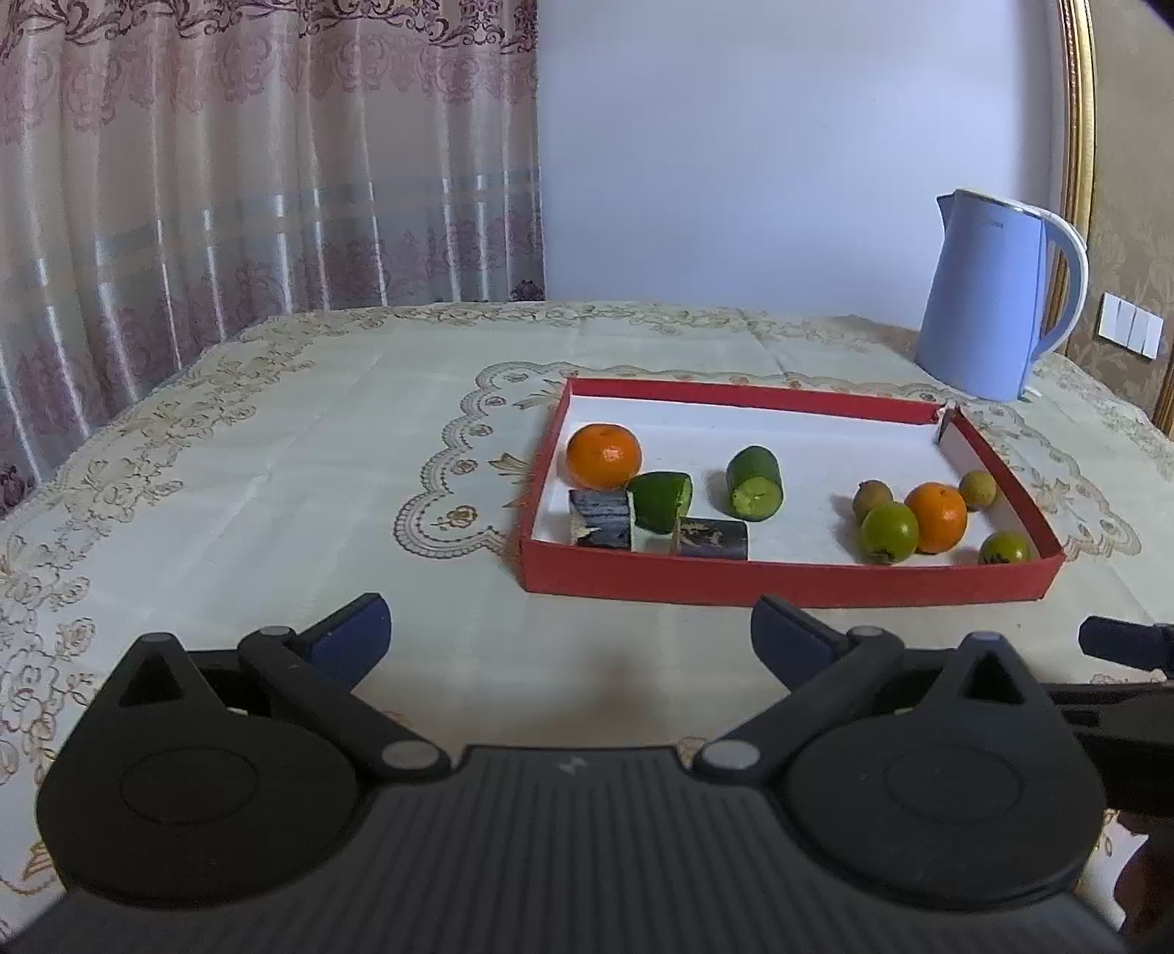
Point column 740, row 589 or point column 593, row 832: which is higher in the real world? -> point column 593, row 832
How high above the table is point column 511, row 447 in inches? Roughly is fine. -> 0
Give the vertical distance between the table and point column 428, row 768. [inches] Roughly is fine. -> 5
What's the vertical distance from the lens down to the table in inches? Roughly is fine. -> 7
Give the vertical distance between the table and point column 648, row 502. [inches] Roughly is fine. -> 1
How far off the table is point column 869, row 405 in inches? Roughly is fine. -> 1
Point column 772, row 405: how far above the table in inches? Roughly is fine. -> 1
